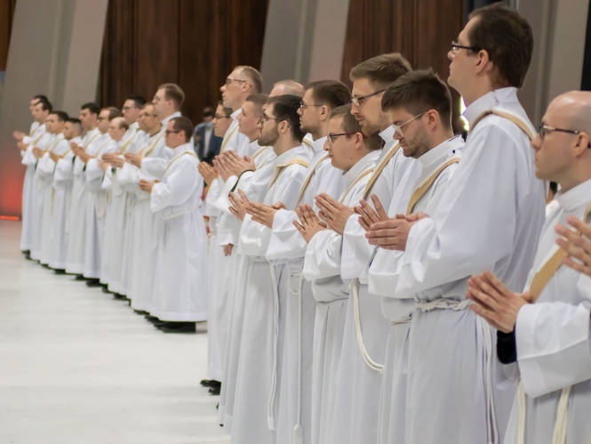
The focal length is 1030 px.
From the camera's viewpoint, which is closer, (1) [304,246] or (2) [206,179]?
(1) [304,246]

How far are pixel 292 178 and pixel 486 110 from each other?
2.21 metres

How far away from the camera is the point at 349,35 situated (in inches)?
813

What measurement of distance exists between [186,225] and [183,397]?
3.01 m

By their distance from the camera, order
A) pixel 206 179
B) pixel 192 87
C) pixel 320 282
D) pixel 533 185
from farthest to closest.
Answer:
pixel 192 87
pixel 206 179
pixel 320 282
pixel 533 185

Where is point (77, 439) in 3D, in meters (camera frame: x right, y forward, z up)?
(-1.32, 6.19, -1.31)

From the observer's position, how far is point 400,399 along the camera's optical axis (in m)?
3.71

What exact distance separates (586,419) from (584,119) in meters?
0.85

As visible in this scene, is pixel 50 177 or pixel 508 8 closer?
pixel 508 8

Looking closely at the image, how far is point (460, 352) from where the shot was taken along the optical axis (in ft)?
11.5

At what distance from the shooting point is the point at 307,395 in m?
5.15

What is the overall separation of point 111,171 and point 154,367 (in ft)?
13.8

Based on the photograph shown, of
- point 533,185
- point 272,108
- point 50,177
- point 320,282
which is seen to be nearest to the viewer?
point 533,185

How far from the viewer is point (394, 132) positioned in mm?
4271

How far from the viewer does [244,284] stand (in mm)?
6016

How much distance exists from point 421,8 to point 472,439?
59.6ft

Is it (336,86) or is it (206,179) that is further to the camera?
(206,179)

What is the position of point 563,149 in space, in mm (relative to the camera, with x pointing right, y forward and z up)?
(771, 2956, 207)

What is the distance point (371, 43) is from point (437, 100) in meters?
17.2

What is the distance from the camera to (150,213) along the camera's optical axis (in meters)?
10.5

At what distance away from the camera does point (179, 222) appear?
10027 millimetres

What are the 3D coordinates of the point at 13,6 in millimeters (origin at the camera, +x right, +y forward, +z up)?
(-6293, 22850, 4804)

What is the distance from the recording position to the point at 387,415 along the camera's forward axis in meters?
3.81
